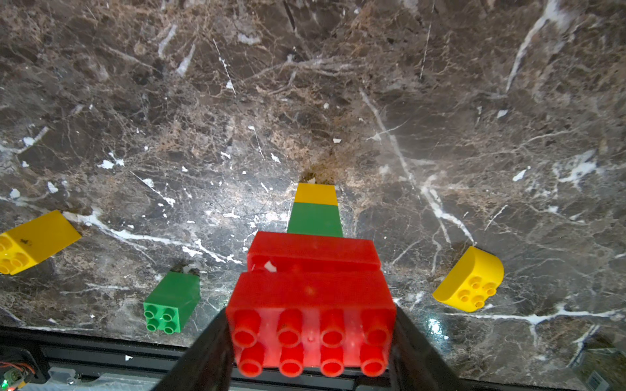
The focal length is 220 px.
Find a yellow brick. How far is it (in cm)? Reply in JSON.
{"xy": [311, 193], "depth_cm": 17.2}
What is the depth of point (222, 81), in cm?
16.4
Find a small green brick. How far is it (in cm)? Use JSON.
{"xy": [170, 303], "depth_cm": 20.0}
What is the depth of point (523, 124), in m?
0.168
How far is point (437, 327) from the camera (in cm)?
25.2
